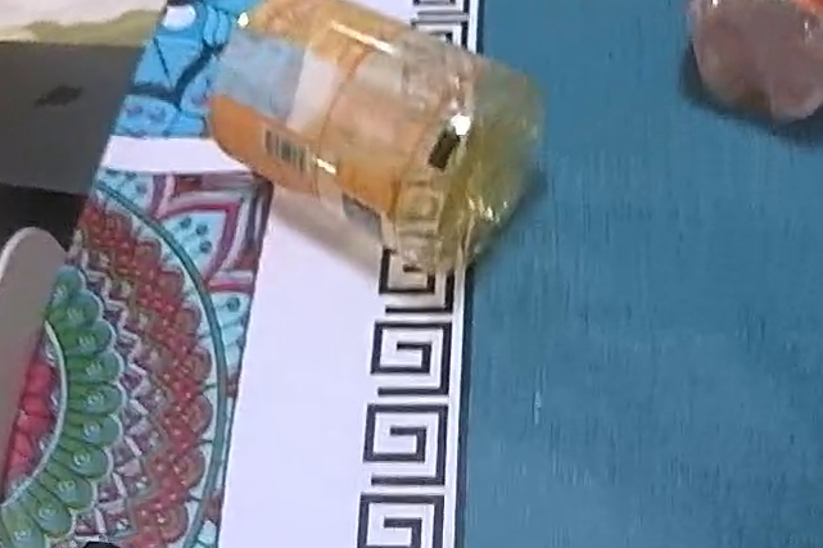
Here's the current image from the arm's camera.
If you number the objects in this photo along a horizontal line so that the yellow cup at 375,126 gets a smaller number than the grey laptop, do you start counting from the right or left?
right
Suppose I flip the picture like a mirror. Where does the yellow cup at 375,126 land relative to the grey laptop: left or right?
left
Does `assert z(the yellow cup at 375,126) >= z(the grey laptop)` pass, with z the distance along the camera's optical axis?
no
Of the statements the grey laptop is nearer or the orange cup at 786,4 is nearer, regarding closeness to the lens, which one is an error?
the grey laptop is nearer
